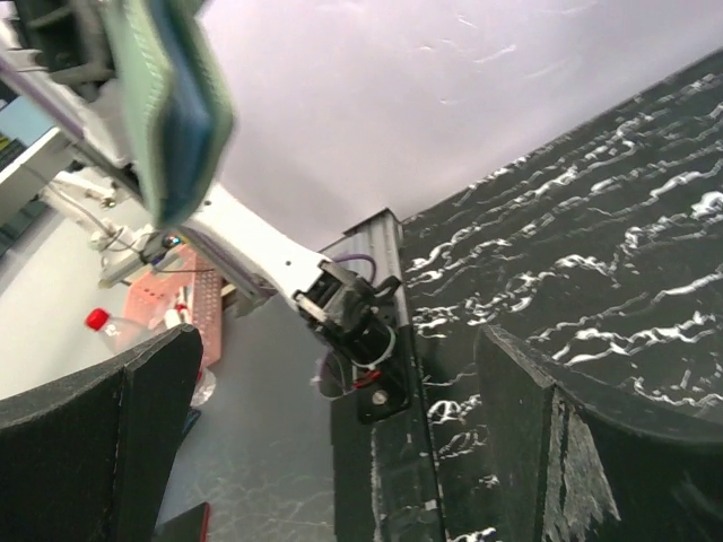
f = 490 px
What is the Euclidean distance between point (462,210) and point (258,242)? Use metres.
0.34 metres
What distance is point (462,210) from the camera at? Use metres.
Around 0.75 metres.
How far does the camera sit from point (258,242)? Use metres.
Somewhere near 0.56 metres.
